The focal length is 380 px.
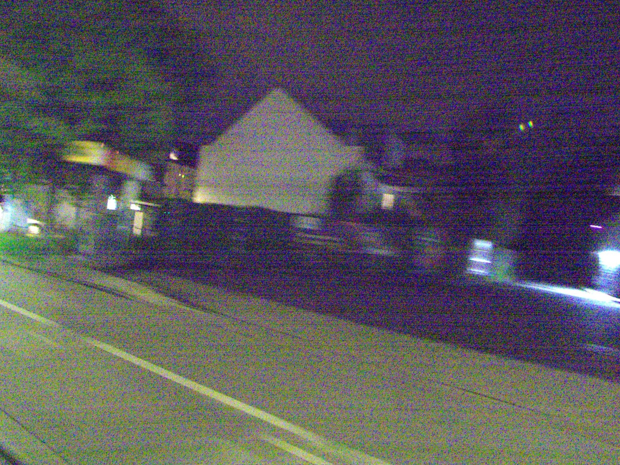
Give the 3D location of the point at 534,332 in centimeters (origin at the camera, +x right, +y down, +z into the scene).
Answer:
(435, 187, 760)

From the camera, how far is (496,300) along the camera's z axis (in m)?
12.1

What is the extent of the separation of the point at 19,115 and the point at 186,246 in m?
5.85

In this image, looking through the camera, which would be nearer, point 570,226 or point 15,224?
point 15,224

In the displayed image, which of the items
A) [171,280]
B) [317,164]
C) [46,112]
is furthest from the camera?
[317,164]

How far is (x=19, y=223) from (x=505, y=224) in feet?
82.7

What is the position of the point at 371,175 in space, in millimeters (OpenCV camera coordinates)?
(3188, -2842, 20258)

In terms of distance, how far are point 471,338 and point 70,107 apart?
364 inches

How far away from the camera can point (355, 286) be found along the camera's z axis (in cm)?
1125

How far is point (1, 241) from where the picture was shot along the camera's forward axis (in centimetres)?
1039

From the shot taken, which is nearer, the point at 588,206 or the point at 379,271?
the point at 379,271

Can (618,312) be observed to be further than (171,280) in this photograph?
Yes

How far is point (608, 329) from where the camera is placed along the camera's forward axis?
9139 mm

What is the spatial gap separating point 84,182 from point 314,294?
9.02 metres

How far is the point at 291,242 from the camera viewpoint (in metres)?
12.9

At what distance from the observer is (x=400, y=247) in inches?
563

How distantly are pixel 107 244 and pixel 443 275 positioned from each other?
12.2 meters

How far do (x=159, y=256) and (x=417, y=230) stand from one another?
30.3 feet

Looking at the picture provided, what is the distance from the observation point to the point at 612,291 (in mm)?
19287

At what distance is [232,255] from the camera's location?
12688 mm

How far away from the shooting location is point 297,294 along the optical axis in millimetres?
8736

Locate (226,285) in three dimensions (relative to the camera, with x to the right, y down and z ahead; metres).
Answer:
(-1.91, 1.17, 8.64)

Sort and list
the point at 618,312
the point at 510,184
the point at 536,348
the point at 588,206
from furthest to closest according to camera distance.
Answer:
the point at 588,206 > the point at 510,184 > the point at 618,312 > the point at 536,348
